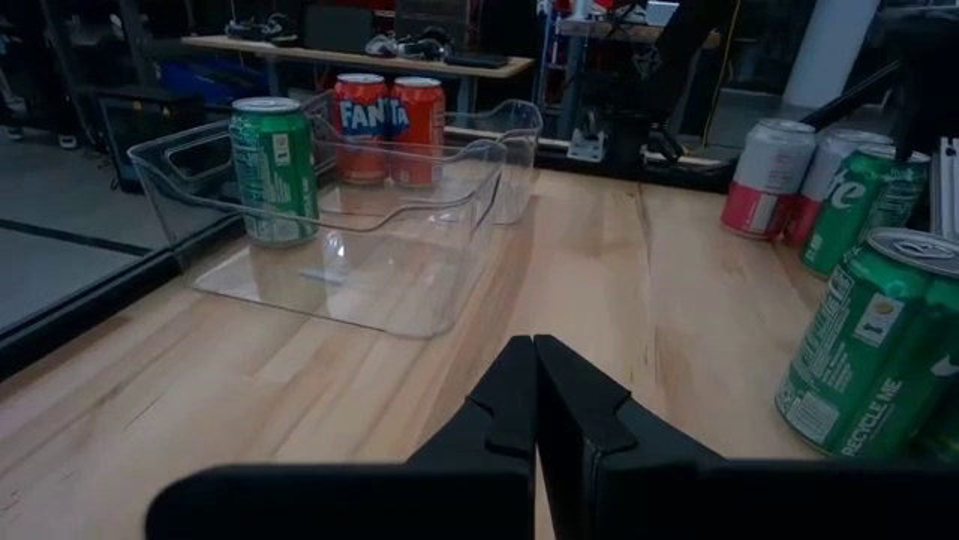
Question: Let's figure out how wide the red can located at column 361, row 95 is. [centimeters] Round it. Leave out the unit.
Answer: 6

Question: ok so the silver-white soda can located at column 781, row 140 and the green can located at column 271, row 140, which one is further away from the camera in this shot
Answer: silver-white soda can

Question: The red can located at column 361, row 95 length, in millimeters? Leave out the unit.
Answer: 127

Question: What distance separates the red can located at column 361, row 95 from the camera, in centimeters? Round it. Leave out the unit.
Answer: 56

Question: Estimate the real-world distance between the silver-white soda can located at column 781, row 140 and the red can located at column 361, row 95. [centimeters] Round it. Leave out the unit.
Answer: 46

